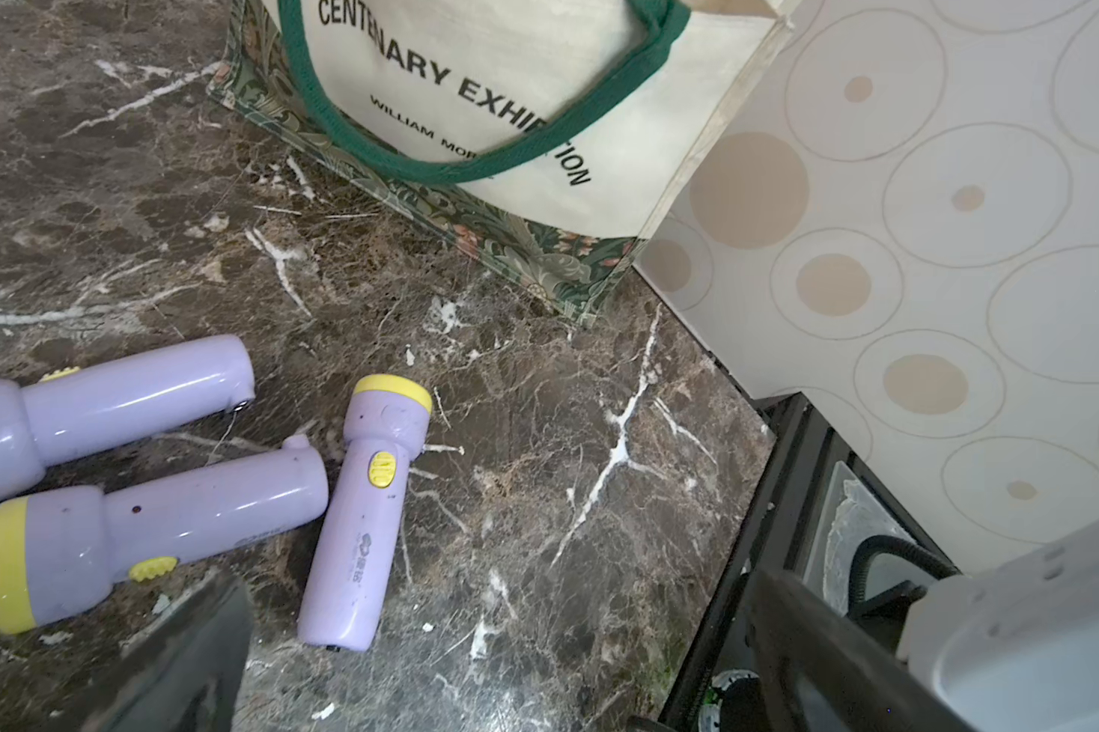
[request] Which direction, right or left, gets the floral-patterned cloth @ column 567, row 266 over to the lilac flashlight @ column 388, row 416?
[reply] left
[request] If the robot picked up the floral-patterned cloth @ column 567, row 266 and carried it to the lilac flashlight, would that object end up farther from the camera or closer to it than where it started?
[reply] closer
[request] With the lilac flashlight as the fixed target, is the floral-patterned cloth @ column 567, row 266 moved down or up in the image?
[reply] down
[request] Is the lilac flashlight narrow enough for the jaws at an opening of 70 millimetres?
[reply] yes
